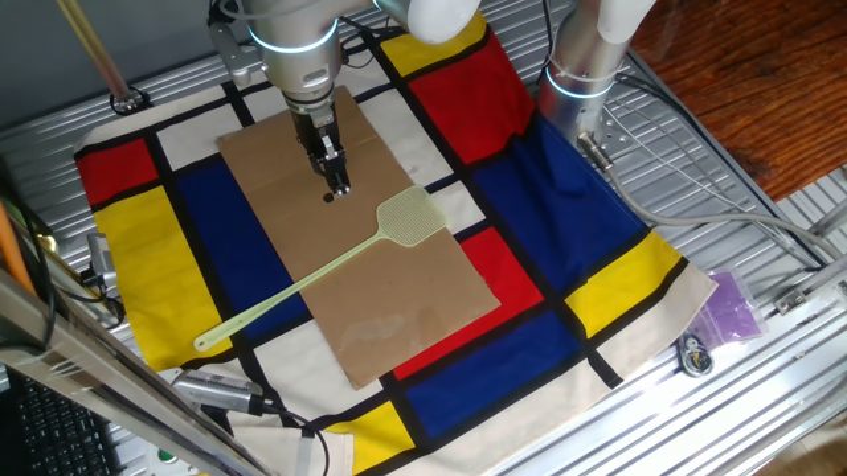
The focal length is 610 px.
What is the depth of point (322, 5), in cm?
64.7
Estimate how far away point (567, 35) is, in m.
1.000
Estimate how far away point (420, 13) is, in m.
0.614
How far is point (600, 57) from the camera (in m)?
0.994
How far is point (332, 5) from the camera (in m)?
0.674
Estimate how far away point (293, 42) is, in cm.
66.7
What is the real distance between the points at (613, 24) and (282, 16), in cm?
52.8
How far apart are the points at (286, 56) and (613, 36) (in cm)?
53.1
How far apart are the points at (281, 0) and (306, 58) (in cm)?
8.9
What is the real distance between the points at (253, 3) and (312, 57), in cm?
9.4
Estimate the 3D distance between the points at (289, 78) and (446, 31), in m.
0.199
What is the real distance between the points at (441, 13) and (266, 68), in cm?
23.1
